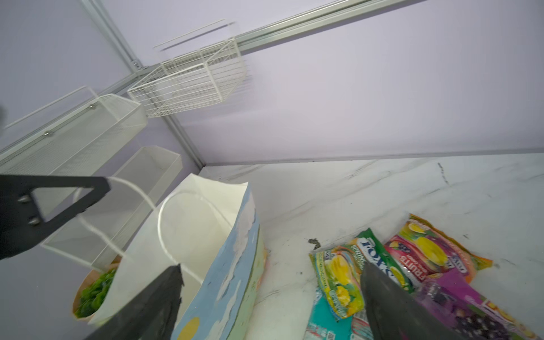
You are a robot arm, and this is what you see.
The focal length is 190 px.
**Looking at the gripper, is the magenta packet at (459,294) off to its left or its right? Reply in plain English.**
In the photo, the magenta packet at (459,294) is found to the right of the gripper.

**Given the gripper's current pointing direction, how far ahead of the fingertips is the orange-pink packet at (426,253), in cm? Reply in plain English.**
Looking down the gripper's axis, the fingertips are behind the orange-pink packet at (426,253) by 19.1 cm.

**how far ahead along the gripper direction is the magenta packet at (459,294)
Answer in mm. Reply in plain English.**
For the fingertips to be even with the magenta packet at (459,294), the arm must advance 110 mm.

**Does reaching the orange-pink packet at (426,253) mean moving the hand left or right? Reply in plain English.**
To bring the tool in line with the orange-pink packet at (426,253), nudge it right.

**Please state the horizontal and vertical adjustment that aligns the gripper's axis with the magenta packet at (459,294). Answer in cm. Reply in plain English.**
To center the magenta packet at (459,294) on the tool axis, the gripper moves 27.7 cm to the right and 19.3 cm down.

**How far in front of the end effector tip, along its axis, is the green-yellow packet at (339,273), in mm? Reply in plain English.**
Along where the gripper points, the separation between its tips and the green-yellow packet at (339,273) is 183 mm.

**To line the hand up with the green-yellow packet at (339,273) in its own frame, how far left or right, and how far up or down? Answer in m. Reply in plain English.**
In the end effector's frame, pointing the fingers straight at the green-yellow packet at (339,273) calls for a shift of 0.135 m to the right and 0.255 m down.

